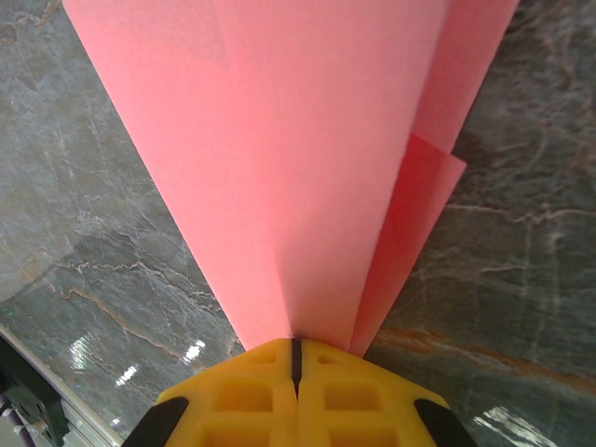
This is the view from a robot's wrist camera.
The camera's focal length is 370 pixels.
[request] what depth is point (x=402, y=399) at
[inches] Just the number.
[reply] 2.5
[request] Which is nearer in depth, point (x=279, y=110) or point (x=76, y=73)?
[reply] point (x=279, y=110)
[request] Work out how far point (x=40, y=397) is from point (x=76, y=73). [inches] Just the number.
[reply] 10.0
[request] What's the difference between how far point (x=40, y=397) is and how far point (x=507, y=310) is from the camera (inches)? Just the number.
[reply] 7.5
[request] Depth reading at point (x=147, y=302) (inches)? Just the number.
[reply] 5.1
